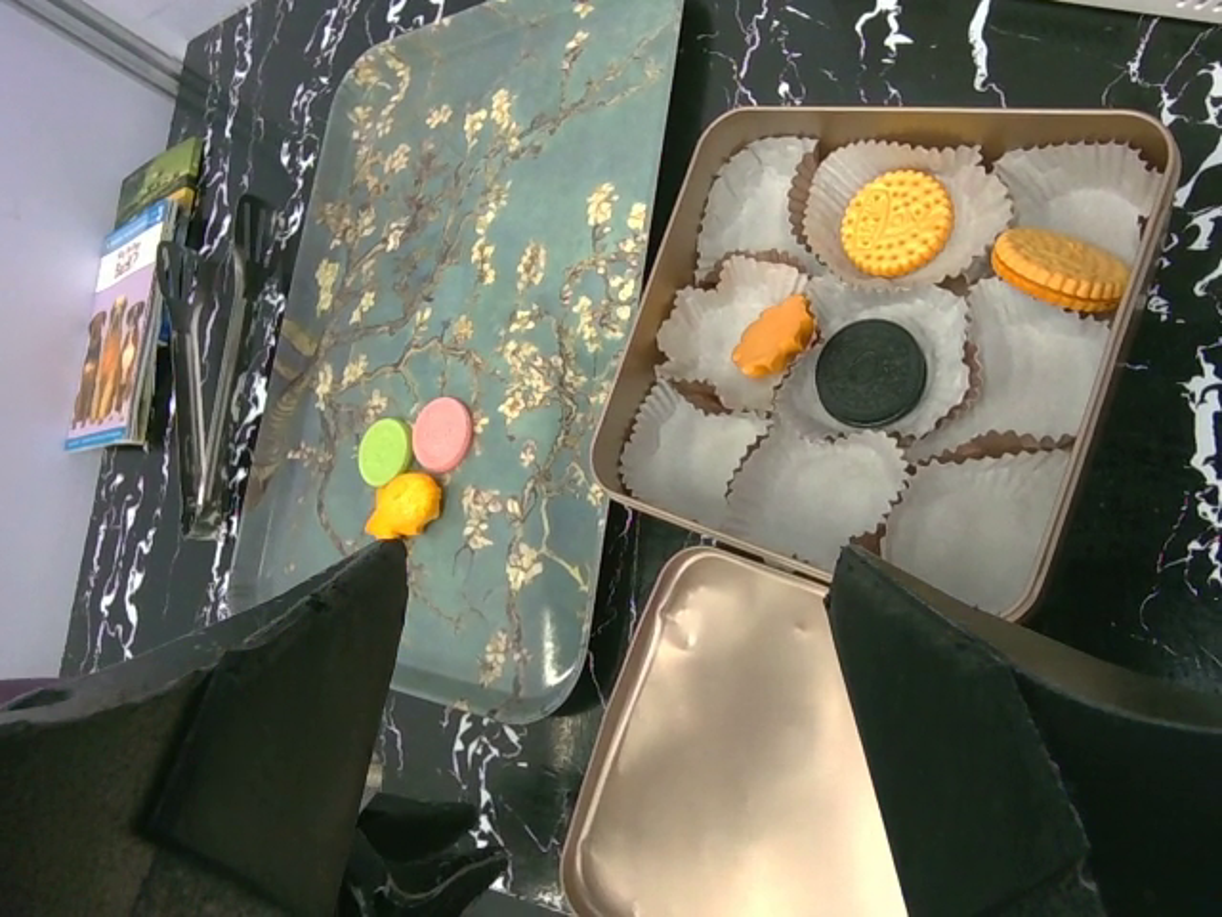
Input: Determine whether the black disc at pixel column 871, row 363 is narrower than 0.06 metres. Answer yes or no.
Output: Yes
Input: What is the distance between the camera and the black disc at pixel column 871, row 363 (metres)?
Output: ~0.318 metres
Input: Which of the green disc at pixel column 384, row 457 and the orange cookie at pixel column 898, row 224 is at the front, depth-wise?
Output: The orange cookie
